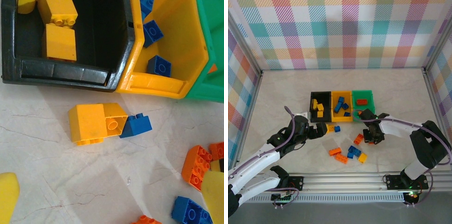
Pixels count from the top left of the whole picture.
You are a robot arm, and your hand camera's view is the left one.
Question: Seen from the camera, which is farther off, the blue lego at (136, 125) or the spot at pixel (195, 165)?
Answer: the spot at pixel (195, 165)

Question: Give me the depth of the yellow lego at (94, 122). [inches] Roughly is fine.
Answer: 8 inches

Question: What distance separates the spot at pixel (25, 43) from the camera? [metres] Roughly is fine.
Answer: 0.21 metres

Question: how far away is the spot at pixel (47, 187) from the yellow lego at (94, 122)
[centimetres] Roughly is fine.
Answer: 8 centimetres

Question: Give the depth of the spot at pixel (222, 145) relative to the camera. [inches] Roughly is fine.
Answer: 13 inches

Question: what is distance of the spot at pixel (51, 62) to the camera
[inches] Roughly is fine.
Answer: 7 inches

